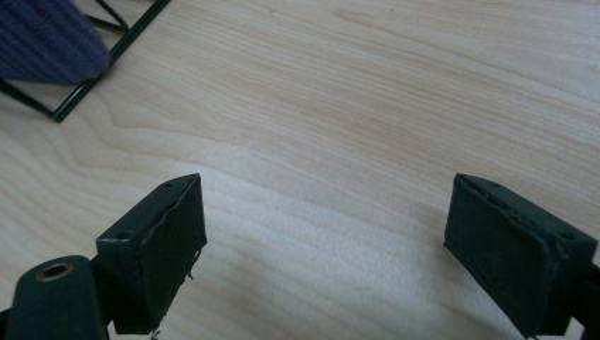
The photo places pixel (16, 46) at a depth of 0.14 m.
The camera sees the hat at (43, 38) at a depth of 0.14 m.
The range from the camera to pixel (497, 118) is 0.13 m.
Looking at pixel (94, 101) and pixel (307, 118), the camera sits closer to pixel (307, 118).
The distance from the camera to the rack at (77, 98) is 0.16 m.
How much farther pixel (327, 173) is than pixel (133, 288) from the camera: 0.06 m.
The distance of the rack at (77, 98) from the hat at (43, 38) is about 0.03 m.
